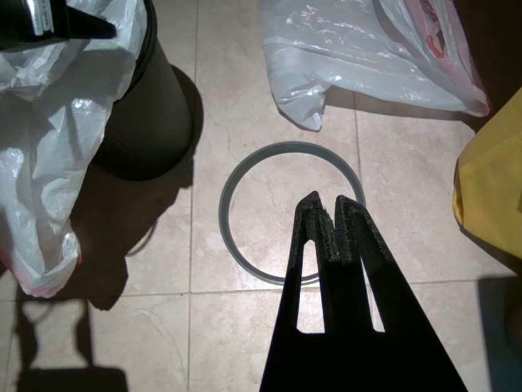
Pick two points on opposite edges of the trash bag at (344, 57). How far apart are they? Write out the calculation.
Real size ~ 34.7 cm
Edges: (266, 65), (468, 47)
Apparent size = sqrt((468 - 266)**2 + (65 - 47)**2) = 203 px
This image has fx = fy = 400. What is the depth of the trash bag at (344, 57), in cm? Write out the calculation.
Distance from the camera = focal length * real size / apparent size = 400 * 34.7 / 203 = 68.4 cm
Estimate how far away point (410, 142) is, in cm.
71.2
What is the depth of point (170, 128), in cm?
62.8
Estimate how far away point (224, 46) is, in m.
0.760
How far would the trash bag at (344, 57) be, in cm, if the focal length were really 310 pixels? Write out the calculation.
Distance from the camera = focal length * real size / apparent size = 310 * 34.7 / 203 = 53.0 cm
